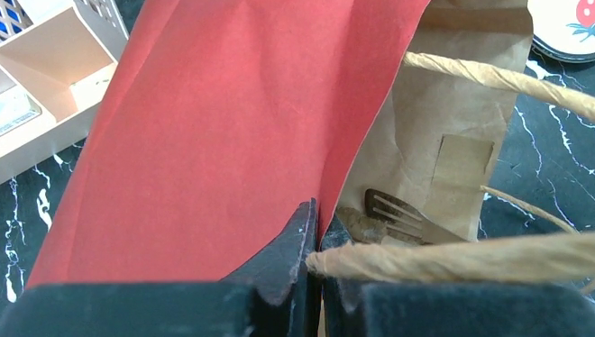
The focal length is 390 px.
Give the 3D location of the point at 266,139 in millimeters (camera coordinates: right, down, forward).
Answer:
(-13, -12, 167)

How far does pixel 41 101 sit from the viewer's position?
1.228ft

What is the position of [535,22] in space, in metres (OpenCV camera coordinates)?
(0.219, -0.134, 0.339)

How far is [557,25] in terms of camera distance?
0.34 meters

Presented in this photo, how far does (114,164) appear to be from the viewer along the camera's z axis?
208 mm

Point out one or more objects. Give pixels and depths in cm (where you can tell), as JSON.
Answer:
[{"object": "cord handle", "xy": [535, 250]}, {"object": "paper bag", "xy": [219, 106], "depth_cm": 18.3}]

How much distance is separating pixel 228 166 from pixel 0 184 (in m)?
0.38

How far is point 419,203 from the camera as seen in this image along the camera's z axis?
10.14 inches

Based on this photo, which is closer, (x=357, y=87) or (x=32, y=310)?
(x=32, y=310)

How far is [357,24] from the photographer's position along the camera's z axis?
152 millimetres

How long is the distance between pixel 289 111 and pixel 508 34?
134mm

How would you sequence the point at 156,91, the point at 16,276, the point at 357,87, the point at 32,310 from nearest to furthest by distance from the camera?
1. the point at 32,310
2. the point at 357,87
3. the point at 156,91
4. the point at 16,276

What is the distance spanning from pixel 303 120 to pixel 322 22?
0.04 metres

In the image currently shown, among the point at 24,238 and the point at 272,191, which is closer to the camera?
the point at 272,191

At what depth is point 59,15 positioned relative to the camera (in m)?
0.34

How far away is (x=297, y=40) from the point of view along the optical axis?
0.17m

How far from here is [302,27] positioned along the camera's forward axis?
0.17 metres

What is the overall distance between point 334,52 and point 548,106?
272 millimetres
